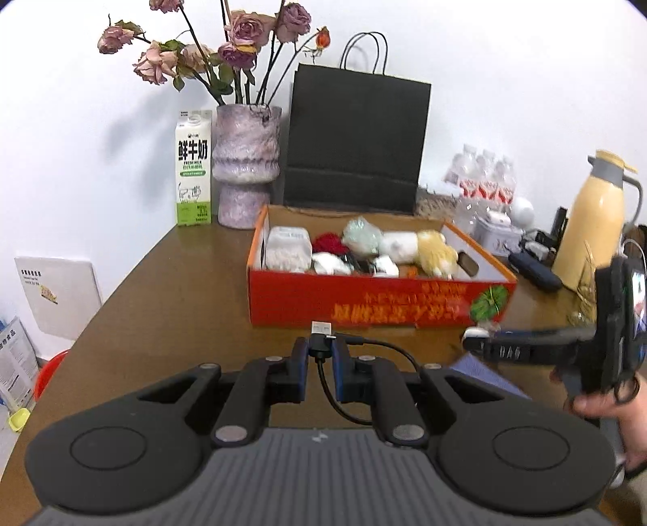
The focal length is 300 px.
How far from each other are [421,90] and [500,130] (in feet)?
0.985

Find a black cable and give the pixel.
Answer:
(322, 344)

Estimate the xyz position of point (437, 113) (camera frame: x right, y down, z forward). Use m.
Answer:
(0.267, -0.360, 0.586)

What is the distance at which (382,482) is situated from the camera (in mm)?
44

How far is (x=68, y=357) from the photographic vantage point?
0.736ft

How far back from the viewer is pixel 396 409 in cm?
6.8

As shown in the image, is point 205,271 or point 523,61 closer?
point 205,271

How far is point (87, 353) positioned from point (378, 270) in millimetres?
397

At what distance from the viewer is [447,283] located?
31.1 cm

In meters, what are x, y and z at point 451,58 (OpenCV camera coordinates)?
(0.301, -0.491, 0.518)

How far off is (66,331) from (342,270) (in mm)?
1065

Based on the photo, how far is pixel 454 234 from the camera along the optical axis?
19.28 inches

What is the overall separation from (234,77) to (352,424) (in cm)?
53.1

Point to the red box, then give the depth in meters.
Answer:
(376, 306), 0.316 meters

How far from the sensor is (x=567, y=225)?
1.642 feet

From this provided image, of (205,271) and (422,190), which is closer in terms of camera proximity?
(205,271)

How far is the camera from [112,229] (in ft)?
2.178

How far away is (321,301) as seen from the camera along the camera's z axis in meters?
0.306

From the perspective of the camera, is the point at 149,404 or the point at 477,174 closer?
the point at 149,404
